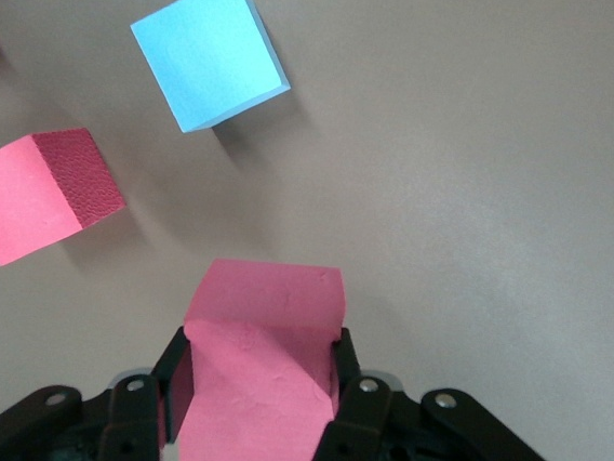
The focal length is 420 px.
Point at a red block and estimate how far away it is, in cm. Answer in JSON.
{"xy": [32, 197], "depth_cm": 23.7}
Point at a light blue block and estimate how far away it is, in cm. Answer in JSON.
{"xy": [211, 51], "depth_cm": 21.1}
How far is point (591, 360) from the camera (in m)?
0.304
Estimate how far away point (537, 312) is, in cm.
29.8
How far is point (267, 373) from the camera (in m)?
0.144
